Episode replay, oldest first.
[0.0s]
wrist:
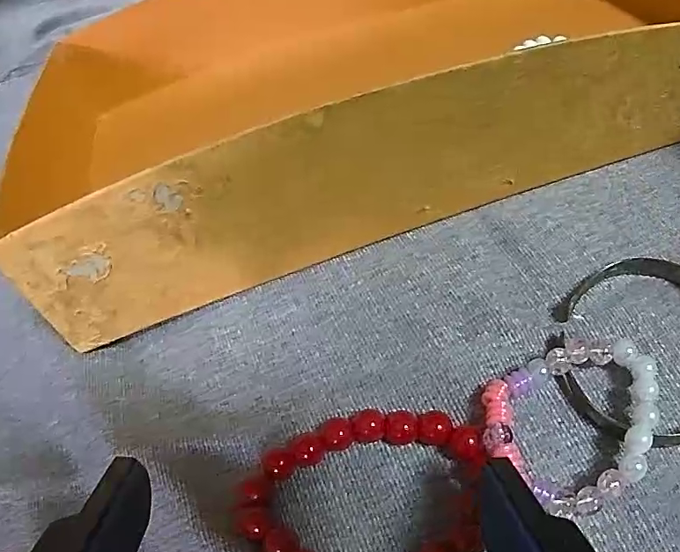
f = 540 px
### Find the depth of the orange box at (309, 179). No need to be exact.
17 cm.

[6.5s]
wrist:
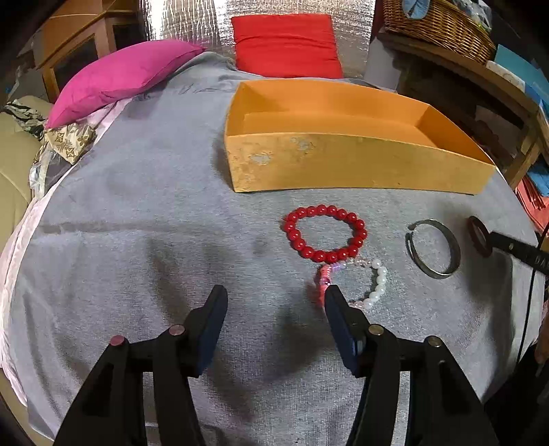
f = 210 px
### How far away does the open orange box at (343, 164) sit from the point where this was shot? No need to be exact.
18 cm.

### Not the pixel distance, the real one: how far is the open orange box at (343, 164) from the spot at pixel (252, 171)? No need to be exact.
8 cm.

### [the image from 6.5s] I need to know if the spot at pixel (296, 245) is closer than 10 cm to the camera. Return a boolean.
False

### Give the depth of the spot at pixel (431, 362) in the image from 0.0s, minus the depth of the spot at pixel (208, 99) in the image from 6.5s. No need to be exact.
-21 cm.

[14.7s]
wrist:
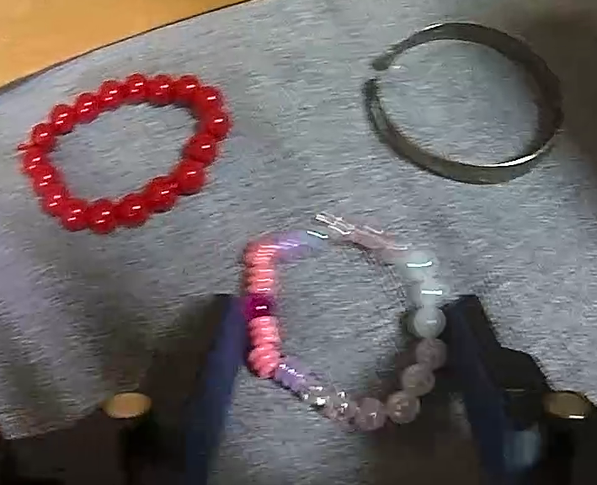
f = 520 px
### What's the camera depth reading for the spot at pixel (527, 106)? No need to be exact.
15 cm.

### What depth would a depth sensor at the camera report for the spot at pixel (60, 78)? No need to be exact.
17 cm.

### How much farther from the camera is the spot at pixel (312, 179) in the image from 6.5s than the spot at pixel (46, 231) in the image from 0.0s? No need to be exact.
4 cm.

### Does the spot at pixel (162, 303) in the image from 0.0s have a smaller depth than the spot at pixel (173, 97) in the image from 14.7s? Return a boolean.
False

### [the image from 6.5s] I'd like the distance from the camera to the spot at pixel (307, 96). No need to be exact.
29 cm.

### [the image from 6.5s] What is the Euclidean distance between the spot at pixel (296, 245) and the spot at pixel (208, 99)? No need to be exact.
40 cm.

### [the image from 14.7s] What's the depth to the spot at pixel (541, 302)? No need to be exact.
12 cm.

